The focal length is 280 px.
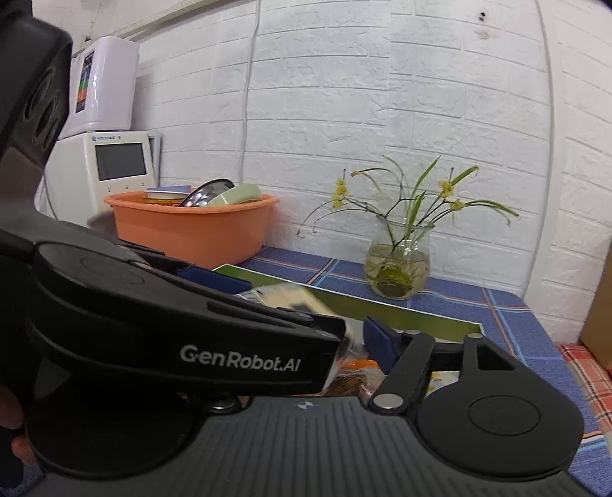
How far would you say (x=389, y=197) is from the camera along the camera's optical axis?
53.2 centimetres

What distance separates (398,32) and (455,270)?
0.502m

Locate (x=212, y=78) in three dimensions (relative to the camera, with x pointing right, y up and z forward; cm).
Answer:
(-24.1, 43.5, 60.5)

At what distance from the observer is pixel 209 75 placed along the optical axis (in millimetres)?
607

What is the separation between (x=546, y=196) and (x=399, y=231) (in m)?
0.336

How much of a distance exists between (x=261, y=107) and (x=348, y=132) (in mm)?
209

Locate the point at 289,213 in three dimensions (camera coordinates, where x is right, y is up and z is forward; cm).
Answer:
(-3.8, 7.7, 61.9)

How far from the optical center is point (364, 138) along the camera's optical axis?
1.714 feet

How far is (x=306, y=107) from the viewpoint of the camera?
54.6 cm

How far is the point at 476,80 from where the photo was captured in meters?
0.406

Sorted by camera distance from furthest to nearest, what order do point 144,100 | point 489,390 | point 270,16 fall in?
point 144,100, point 270,16, point 489,390

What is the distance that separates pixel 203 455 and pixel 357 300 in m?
0.231

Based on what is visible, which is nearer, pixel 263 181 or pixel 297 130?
pixel 297 130

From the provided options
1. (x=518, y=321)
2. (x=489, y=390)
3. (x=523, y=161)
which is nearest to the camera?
(x=489, y=390)

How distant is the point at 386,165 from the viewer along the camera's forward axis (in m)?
0.520

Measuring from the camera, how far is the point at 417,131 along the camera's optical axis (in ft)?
1.578

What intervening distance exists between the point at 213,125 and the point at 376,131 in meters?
0.396

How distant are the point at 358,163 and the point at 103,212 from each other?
604 mm

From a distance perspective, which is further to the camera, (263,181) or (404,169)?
(263,181)

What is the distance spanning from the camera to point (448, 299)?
442 mm

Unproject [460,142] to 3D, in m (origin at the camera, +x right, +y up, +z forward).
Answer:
(0.290, 0.199, 0.455)

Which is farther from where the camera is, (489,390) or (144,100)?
(144,100)

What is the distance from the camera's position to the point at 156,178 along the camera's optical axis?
2.392ft
